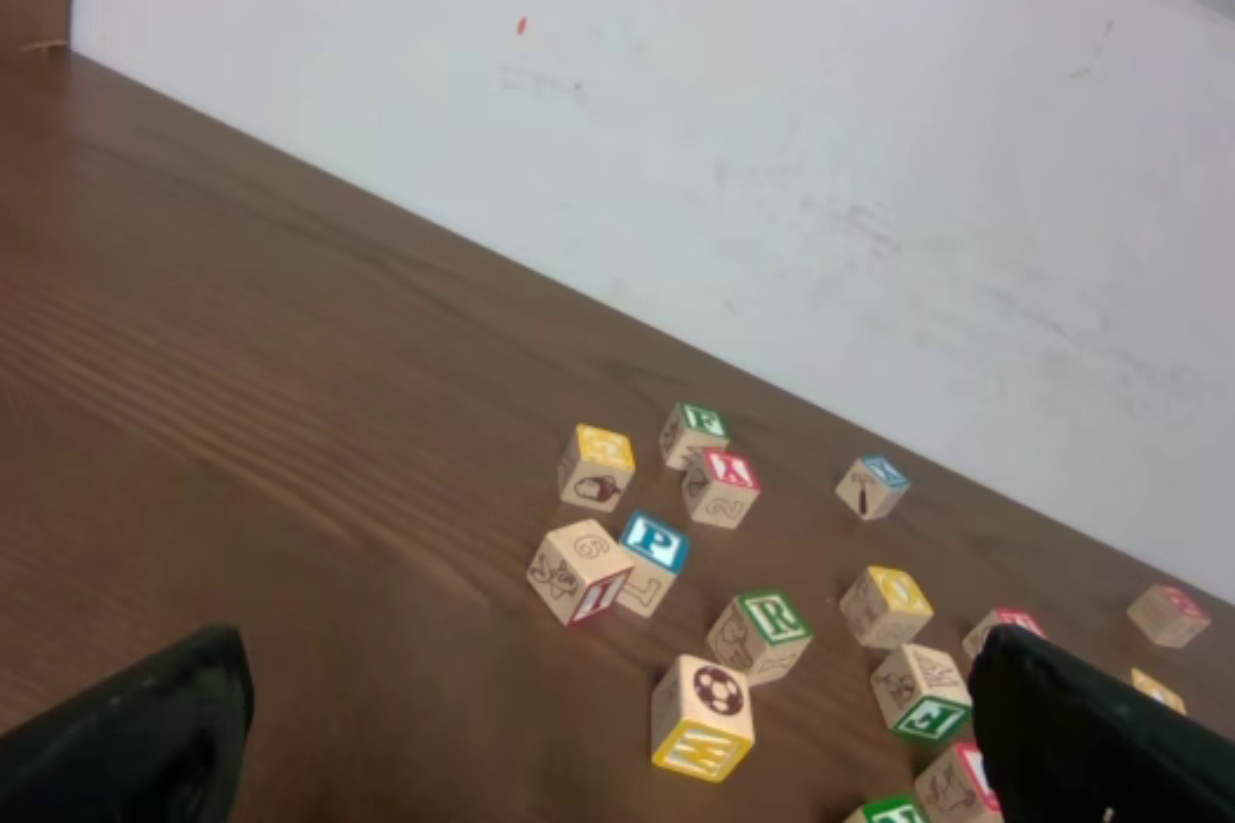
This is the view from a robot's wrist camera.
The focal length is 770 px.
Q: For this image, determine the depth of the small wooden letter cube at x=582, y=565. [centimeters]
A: ~32.0 centimeters
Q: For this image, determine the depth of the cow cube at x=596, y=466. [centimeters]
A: ~38.9 centimeters
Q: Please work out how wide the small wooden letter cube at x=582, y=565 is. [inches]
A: ~1.6 inches
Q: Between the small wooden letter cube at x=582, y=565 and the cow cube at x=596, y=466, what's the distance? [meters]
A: ~0.077 meters
